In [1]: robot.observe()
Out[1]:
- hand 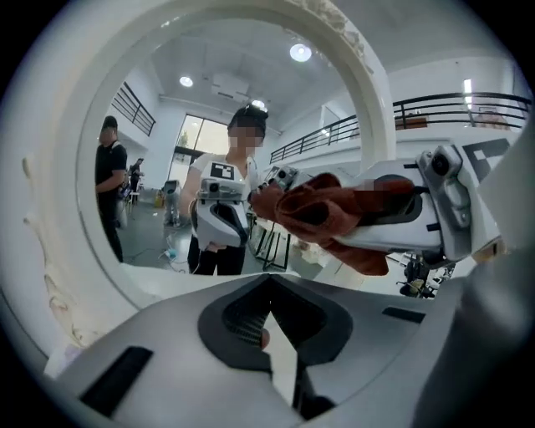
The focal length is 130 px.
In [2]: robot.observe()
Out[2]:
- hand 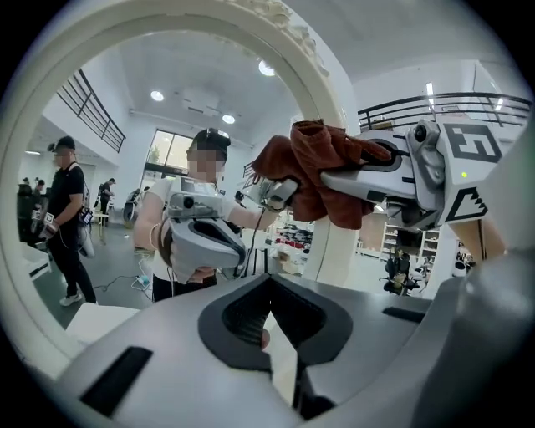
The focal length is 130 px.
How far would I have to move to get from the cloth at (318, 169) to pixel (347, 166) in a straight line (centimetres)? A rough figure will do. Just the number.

3

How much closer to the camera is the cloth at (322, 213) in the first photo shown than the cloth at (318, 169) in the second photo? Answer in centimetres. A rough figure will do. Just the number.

5

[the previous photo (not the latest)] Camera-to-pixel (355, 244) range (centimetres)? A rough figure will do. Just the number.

10

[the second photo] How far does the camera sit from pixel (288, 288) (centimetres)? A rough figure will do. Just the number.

8

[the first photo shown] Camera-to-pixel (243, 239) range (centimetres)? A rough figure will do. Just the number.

16

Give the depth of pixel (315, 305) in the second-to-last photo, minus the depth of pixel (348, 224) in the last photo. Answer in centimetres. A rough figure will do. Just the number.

-9

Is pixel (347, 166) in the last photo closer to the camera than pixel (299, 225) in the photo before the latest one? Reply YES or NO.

NO

